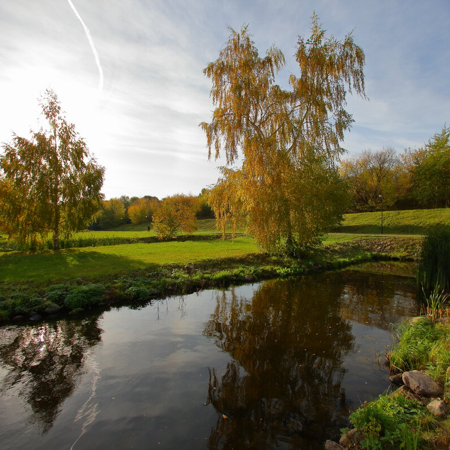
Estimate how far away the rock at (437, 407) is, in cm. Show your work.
Endpoints: (426, 407), (447, 408)
Actual span ≈ 28.9 cm
Span in pixels = √((447 − 426)² + (408 − 407)²) = 21 px
Focal length ≈ 280 px
Depth = focal length × actual span / span in pixels = 280 × 28.9 / 21 = 385.3 cm
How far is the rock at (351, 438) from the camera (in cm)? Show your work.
Endpoints: (339, 438), (360, 438)
Actual span ≈ 28.4 cm
Span in pixels = 360 − 339 = 21 px
Depth = focal length × actual span / span in pixels = 280 × 28.4 / 21 = 378.7 cm
